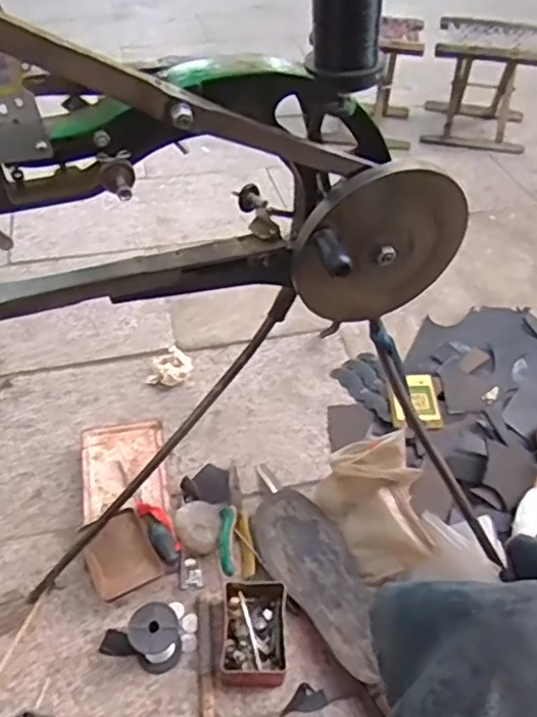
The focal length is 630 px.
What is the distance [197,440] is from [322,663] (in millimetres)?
384

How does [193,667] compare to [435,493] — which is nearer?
[193,667]

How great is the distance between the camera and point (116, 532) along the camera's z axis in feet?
2.81

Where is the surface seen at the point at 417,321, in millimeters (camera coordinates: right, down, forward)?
(276, -69, 1173)

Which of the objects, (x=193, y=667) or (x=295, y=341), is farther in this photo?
(x=295, y=341)

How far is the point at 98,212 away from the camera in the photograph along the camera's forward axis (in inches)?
54.84

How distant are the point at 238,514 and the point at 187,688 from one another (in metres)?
0.23

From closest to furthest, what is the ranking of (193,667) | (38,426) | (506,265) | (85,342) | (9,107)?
(9,107)
(193,667)
(38,426)
(85,342)
(506,265)

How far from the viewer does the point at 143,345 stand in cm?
113.1

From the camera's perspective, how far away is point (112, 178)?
1.515 feet

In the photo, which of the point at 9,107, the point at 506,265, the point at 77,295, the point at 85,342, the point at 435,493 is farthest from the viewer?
the point at 506,265

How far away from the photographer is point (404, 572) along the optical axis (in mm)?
831

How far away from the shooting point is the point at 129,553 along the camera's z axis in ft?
2.74

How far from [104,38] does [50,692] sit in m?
2.28

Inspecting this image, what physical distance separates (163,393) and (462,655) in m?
0.74

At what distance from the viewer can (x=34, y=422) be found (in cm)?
102.5

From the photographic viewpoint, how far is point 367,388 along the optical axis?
1059 millimetres

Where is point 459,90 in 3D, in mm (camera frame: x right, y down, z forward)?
(487, -682, 1622)

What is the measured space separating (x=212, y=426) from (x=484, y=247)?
0.70 m

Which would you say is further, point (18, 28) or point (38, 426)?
point (38, 426)

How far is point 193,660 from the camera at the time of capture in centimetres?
79.8

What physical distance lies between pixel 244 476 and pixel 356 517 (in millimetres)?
190

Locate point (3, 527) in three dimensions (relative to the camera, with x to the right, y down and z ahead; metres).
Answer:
(-0.385, 0.245, 0.916)
